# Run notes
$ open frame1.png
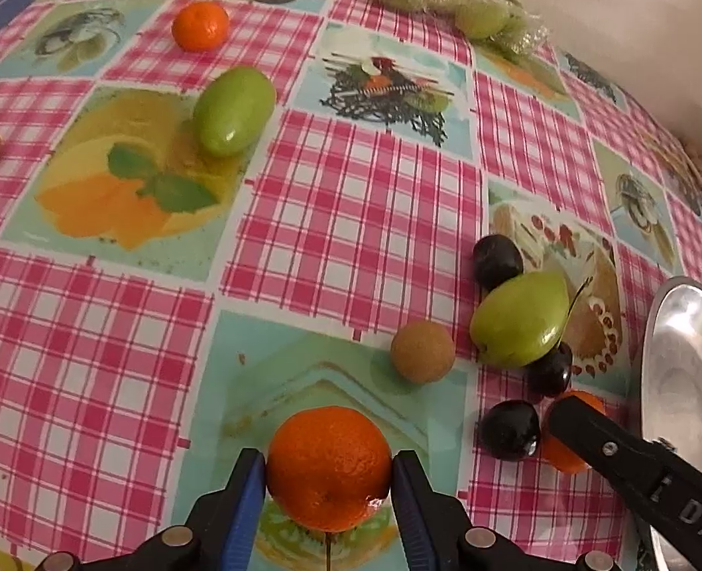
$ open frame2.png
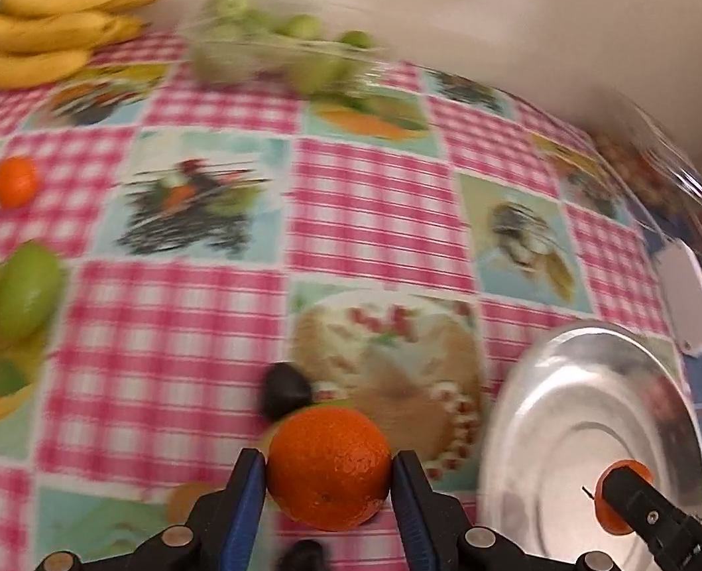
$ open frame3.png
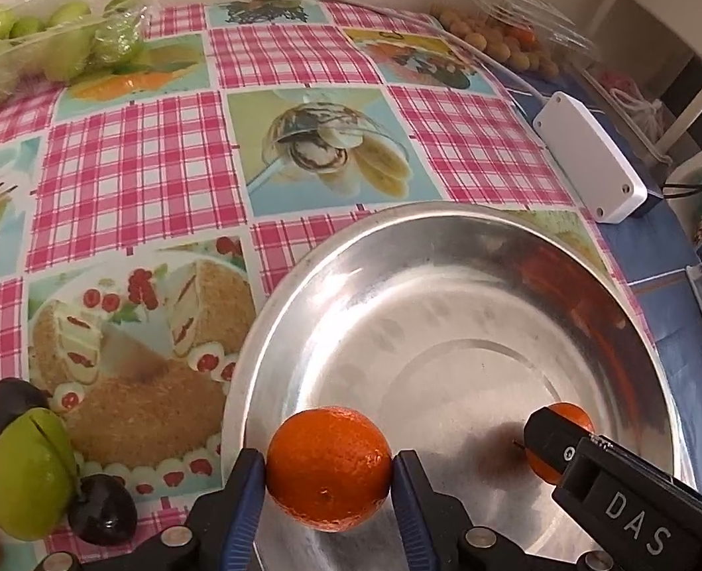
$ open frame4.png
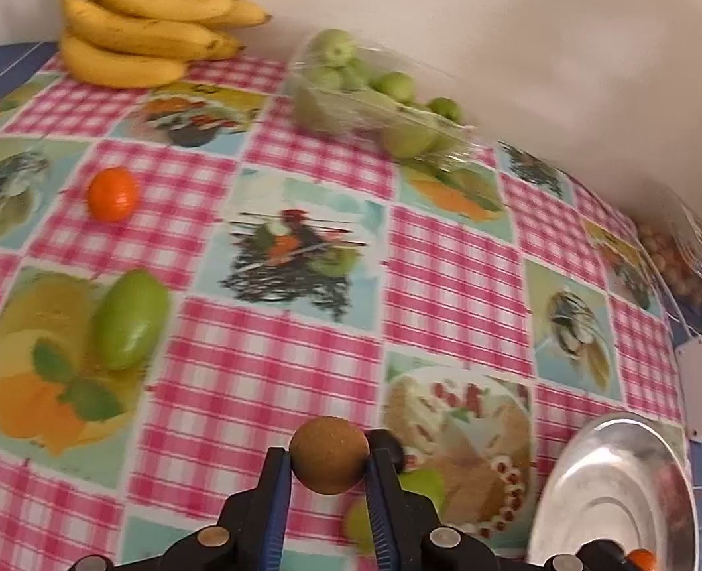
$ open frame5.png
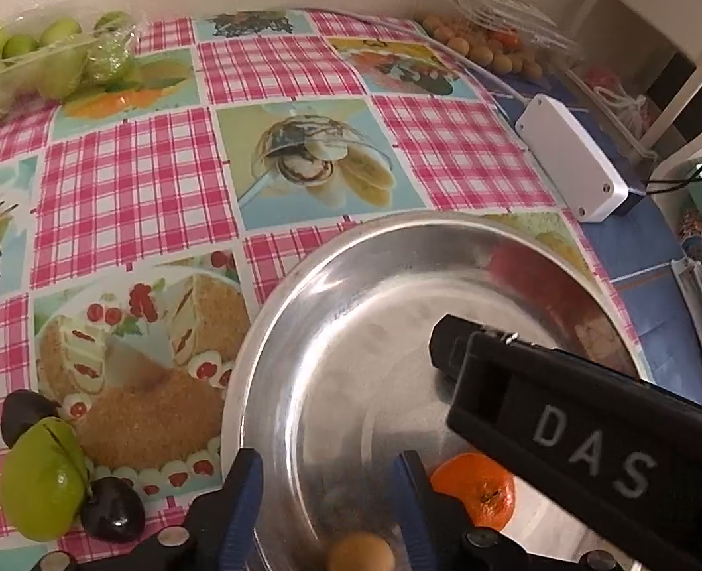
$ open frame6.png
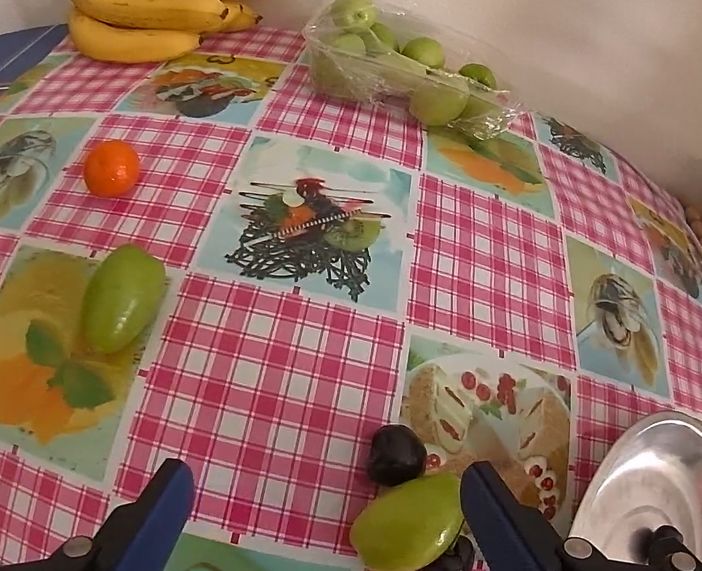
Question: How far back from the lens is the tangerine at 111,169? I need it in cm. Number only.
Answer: 21

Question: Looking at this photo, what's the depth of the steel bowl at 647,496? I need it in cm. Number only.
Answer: 20

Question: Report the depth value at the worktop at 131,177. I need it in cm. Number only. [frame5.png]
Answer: 22

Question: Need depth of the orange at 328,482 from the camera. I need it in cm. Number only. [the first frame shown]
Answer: 10

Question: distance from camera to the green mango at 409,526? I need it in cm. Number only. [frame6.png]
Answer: 14

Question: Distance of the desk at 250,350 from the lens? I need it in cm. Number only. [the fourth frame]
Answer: 22

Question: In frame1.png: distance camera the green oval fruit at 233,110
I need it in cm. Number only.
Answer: 17

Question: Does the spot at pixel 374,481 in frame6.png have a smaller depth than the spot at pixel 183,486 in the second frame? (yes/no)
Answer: No.

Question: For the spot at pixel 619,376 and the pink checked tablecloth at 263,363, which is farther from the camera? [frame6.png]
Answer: spot at pixel 619,376

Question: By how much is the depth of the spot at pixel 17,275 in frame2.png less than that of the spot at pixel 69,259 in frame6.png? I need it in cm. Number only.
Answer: 4

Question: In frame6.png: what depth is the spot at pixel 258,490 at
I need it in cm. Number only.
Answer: 16

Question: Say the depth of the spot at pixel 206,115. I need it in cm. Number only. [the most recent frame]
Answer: 28

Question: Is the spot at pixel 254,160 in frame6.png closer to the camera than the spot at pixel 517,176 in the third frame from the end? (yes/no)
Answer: Yes.

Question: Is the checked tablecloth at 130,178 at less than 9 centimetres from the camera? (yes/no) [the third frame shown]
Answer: No.

